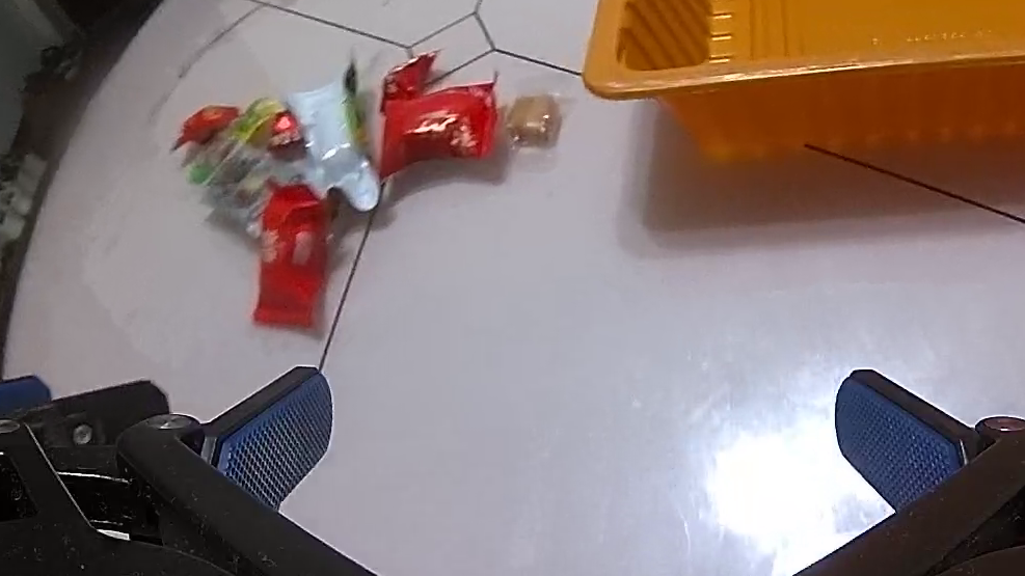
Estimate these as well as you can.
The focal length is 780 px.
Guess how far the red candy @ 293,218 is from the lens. Approximately 0.336m.
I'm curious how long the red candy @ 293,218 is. Approximately 0.066m.
